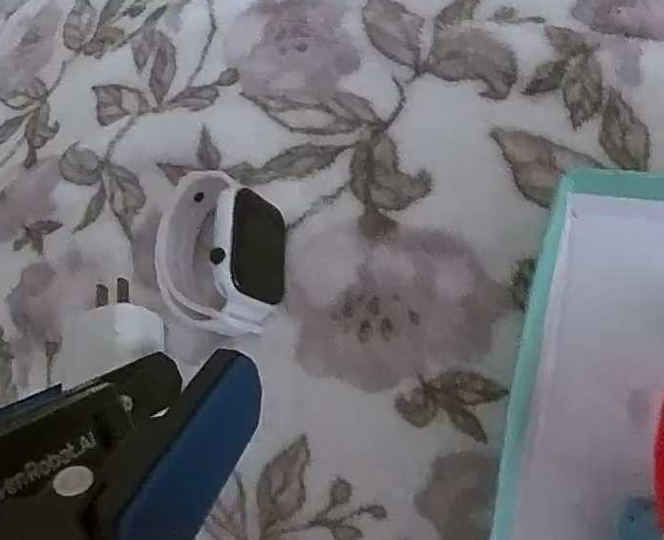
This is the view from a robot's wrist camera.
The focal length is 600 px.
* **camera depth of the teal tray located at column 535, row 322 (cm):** 15.4
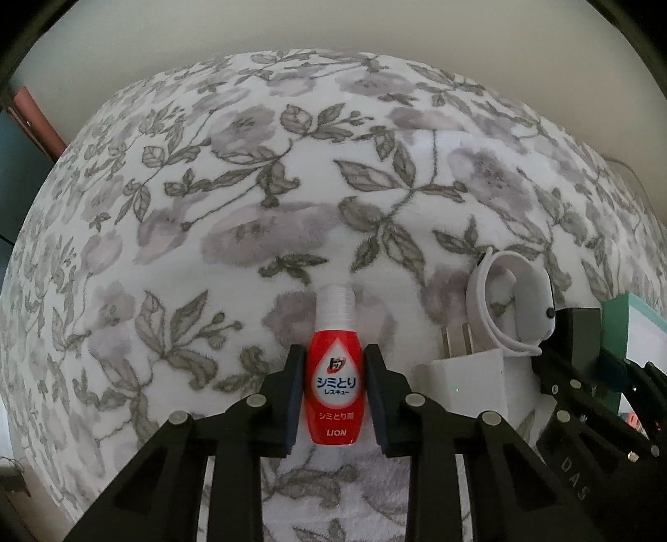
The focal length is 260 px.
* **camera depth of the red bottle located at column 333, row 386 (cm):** 9.9
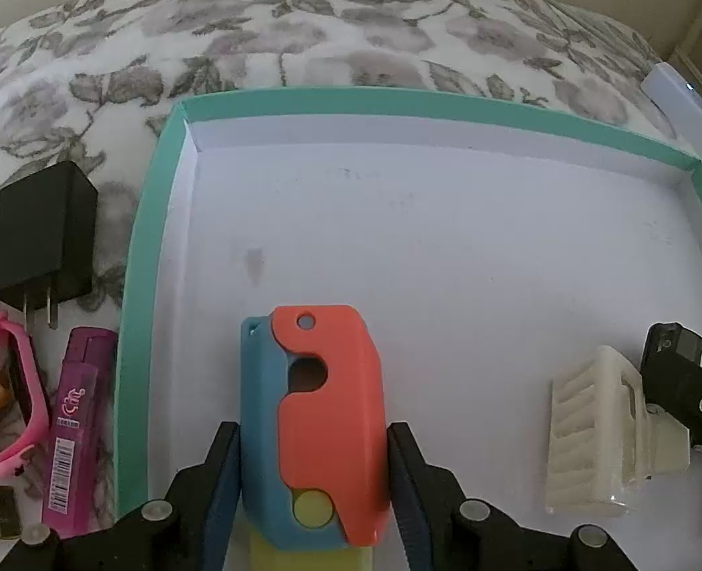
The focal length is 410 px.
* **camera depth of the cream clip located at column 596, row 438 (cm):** 10.4
